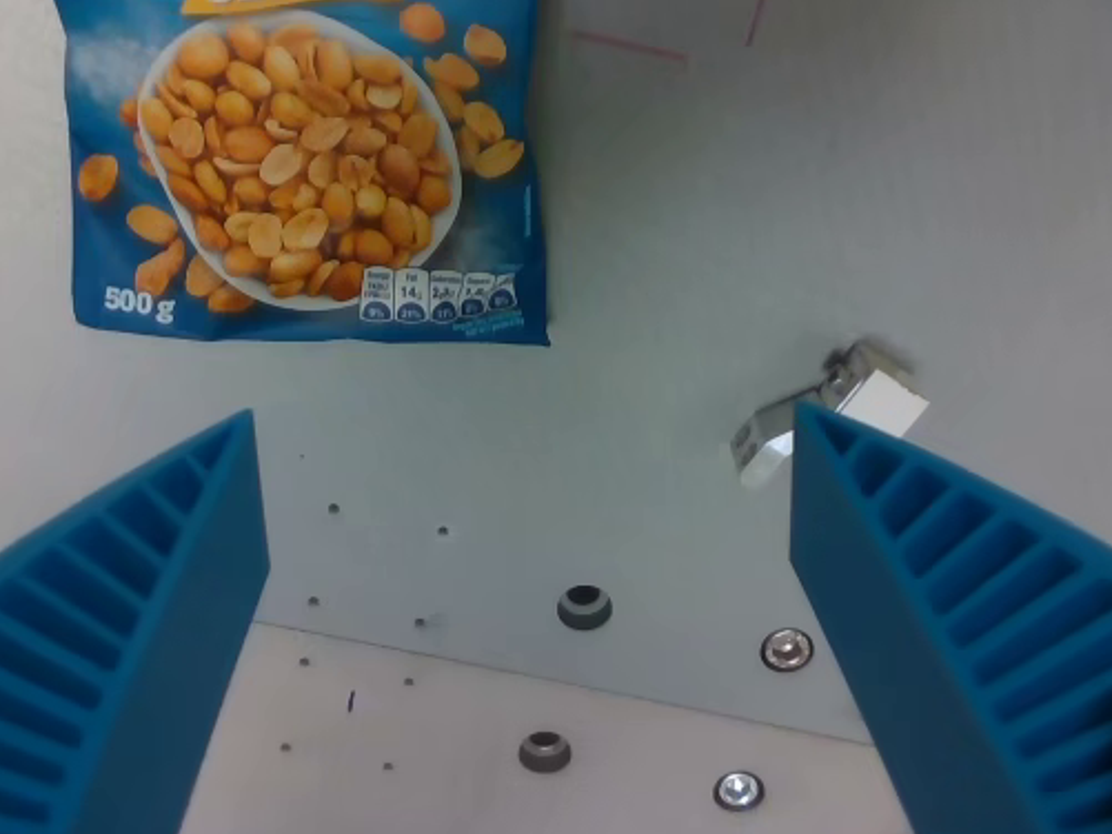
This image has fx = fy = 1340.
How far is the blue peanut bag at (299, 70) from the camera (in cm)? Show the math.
Actual size ≈ 12.5 cm
Endpoints: (67, 70), (529, 70)
Size in the image = 529 - 67 = 462 px
Depth = focal length × actual size / size in the image = 1340 × 12.5 / 462 = 36.3 cm
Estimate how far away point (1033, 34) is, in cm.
37.7
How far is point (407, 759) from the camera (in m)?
0.476
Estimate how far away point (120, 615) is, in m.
0.117
